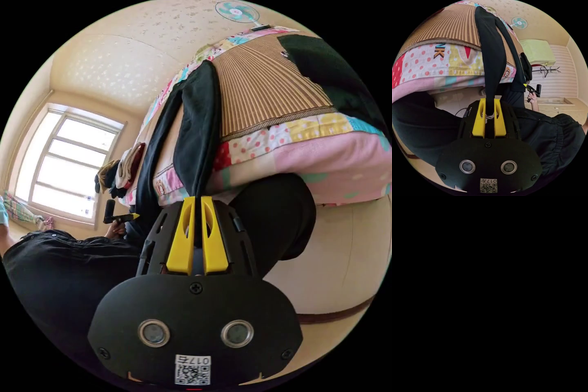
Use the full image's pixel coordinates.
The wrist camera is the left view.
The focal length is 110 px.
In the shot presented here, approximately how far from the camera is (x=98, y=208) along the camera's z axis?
1471 millimetres

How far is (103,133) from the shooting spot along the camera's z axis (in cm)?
154.9

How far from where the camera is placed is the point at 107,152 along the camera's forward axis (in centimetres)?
161.6

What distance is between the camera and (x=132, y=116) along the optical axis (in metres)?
1.680

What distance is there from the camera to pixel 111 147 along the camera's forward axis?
164.5cm

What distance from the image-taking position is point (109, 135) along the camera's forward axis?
5.383 ft

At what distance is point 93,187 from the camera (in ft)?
4.835
